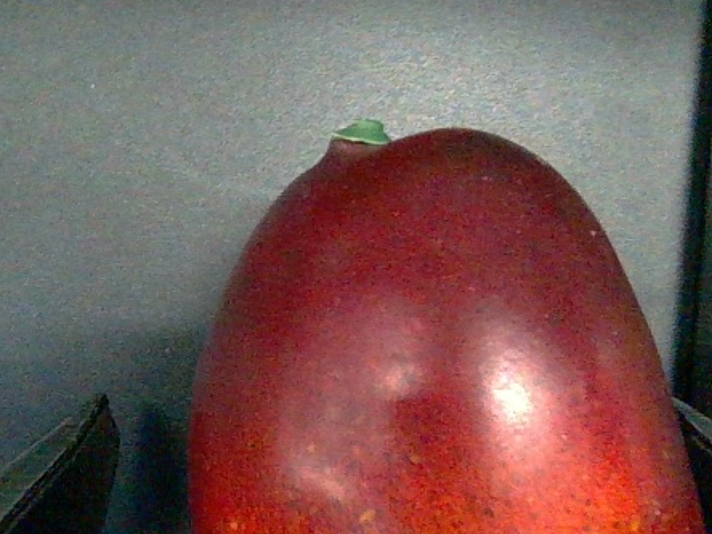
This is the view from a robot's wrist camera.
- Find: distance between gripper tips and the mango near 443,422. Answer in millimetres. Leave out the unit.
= 37
